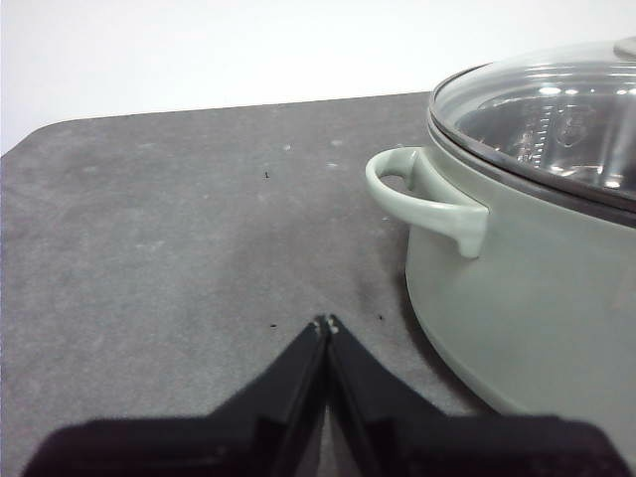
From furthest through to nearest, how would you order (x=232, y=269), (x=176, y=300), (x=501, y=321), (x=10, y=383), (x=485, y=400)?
(x=232, y=269) → (x=176, y=300) → (x=10, y=383) → (x=485, y=400) → (x=501, y=321)

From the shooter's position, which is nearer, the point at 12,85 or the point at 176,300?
the point at 176,300

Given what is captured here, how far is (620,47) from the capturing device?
29.9cm

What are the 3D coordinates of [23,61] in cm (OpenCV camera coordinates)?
(-44.3, -26.1, 66.2)

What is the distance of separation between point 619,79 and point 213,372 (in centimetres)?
32.6

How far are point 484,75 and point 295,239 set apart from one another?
0.195 metres

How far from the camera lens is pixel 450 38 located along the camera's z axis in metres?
0.733

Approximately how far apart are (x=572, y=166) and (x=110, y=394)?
33.5 cm

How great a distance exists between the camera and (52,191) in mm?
496

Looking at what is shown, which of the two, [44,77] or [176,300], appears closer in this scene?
[176,300]

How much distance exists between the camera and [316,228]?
0.407m

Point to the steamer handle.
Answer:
(428, 197)

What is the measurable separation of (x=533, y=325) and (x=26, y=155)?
2.107ft

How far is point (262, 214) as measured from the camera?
0.432m

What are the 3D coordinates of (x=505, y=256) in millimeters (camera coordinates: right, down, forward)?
(76, 7, 191)

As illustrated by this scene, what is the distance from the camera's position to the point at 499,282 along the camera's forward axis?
0.197 m

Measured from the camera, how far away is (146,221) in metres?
0.431

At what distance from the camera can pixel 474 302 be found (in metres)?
0.215
